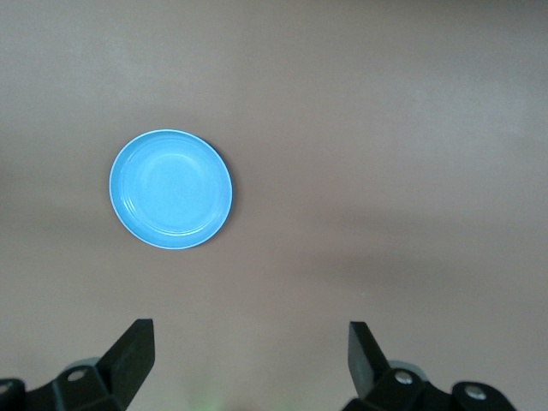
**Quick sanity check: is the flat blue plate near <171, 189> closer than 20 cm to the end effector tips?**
no

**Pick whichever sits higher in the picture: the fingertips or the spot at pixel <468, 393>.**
the fingertips

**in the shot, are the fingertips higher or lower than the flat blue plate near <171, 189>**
lower

